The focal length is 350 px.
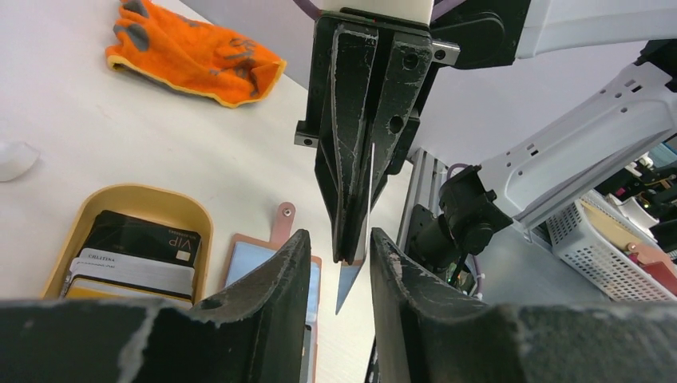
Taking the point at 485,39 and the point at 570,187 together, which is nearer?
the point at 485,39

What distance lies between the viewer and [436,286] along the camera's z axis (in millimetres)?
85

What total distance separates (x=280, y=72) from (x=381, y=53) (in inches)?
16.54

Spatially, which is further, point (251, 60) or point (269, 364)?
point (251, 60)

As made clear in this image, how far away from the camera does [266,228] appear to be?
0.399 metres

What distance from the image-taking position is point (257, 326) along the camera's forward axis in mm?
55

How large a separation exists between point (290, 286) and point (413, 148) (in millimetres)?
704

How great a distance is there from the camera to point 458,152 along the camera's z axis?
750mm

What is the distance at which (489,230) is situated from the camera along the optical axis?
41.2cm

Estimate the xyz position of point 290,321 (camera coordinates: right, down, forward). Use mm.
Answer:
(-14, 33, 88)

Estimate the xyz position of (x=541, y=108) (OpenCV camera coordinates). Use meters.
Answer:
(0.375, -0.161, 0.651)

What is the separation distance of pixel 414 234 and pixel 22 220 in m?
0.442

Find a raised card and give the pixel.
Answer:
(348, 286)

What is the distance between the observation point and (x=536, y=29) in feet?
0.828

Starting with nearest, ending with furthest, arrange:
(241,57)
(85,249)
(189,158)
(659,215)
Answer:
(85,249) < (189,158) < (241,57) < (659,215)

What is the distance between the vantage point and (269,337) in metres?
0.063

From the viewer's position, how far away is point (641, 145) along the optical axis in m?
0.538

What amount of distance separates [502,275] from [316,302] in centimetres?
38.6
